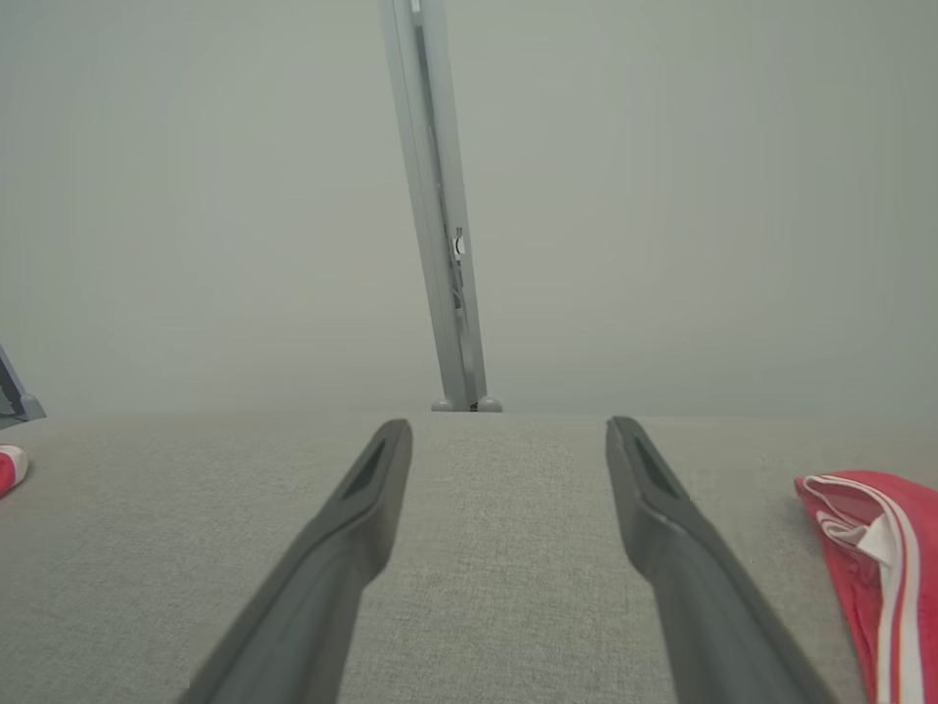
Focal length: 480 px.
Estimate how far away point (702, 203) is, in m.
0.584
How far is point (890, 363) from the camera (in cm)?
59.3
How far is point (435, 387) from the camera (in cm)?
76.5
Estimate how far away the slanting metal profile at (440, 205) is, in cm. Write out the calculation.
Physical span: about 7.5 cm
Edges: (412, 209), (465, 202)
Span in pixels = sqrt((465 - 412)^2 + (209 - 202)^2) = 53 px
Depth = focal length * physical span / span in pixels = 480 * 7.5 / 53 = 67.9 cm
